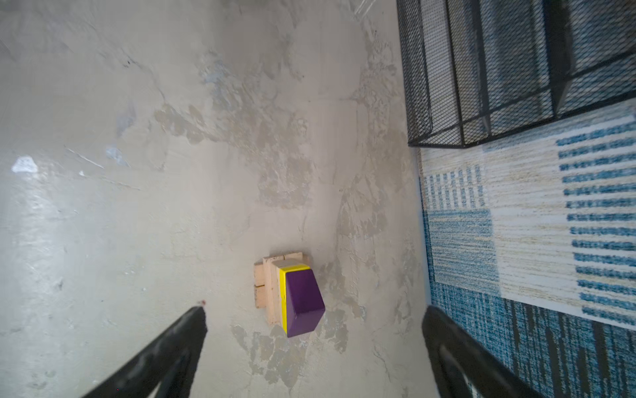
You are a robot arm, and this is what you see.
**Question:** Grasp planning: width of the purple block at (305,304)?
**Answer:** 3.4 centimetres wide.

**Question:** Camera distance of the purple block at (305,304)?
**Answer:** That's 20.3 centimetres.

